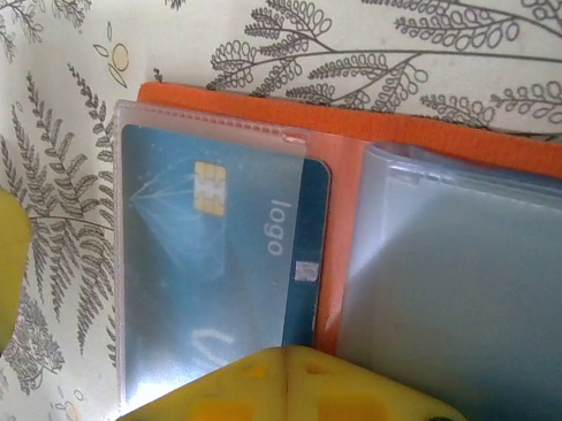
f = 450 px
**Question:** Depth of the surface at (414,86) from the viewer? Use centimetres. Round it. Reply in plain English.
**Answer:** It's about 7 cm away.

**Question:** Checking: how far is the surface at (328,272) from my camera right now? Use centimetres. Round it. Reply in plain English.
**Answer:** Close to 9 cm.

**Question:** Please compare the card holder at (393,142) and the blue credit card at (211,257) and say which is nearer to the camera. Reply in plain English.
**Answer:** The card holder is nearer.

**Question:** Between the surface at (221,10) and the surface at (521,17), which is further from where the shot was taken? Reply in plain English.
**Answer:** Looks like the surface at (221,10).

